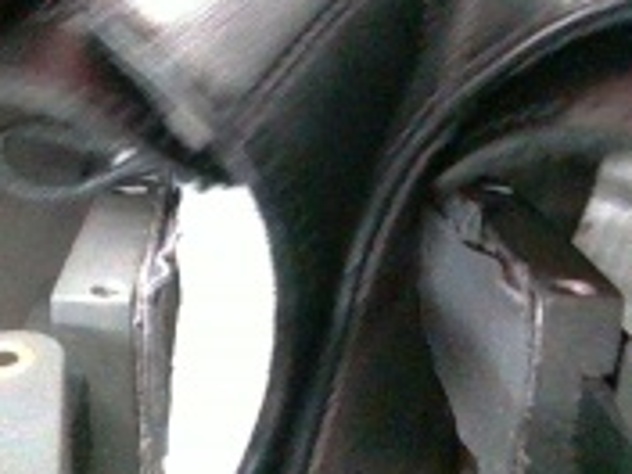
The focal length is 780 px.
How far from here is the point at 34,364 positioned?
0.222ft

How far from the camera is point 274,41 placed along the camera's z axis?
0.111 meters

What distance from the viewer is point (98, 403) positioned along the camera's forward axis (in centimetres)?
7.5

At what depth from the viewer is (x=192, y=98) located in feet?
0.336

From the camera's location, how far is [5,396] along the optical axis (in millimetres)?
64

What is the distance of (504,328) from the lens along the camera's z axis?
0.082 m

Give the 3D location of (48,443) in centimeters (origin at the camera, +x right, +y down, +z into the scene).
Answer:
(-2.1, 1.6, 5.9)

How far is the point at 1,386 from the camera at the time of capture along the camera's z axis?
0.065m

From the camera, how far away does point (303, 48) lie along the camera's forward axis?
0.112 meters

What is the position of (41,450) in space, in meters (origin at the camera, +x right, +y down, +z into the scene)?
(-0.021, 0.016, 0.059)

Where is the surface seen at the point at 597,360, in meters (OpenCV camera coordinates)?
(0.026, 0.012, 0.077)

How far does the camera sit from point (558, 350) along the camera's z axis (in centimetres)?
7.6
